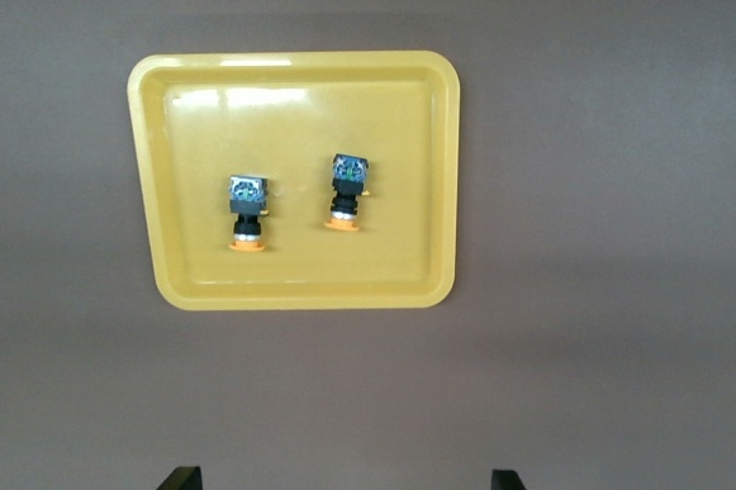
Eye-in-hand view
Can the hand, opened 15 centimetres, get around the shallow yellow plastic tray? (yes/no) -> No.
